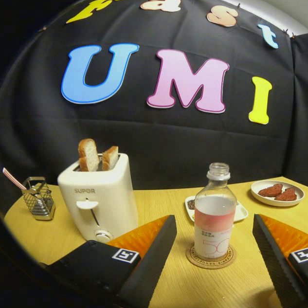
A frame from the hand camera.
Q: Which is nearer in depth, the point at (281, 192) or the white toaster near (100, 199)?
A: The white toaster near (100, 199)
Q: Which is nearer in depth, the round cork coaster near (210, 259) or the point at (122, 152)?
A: The round cork coaster near (210, 259)
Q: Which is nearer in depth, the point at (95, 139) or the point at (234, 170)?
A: The point at (95, 139)
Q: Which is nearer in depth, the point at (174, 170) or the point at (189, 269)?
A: The point at (189, 269)
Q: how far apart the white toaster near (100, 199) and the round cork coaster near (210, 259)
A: 19.9 cm
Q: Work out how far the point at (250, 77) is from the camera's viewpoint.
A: 60.8 cm
